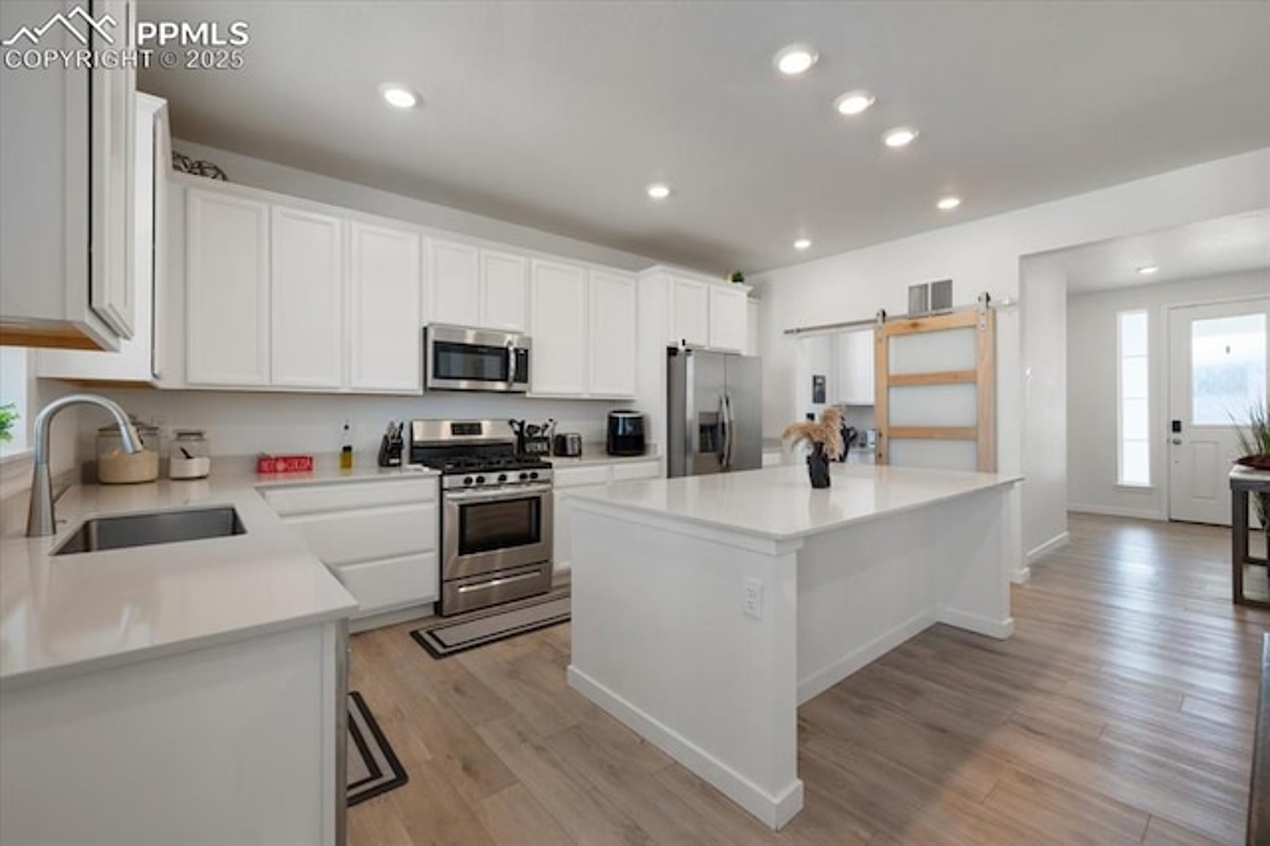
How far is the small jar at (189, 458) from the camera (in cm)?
288.8
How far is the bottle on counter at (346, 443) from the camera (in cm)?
347.9
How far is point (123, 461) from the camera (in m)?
2.645
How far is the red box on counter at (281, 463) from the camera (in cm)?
318.8
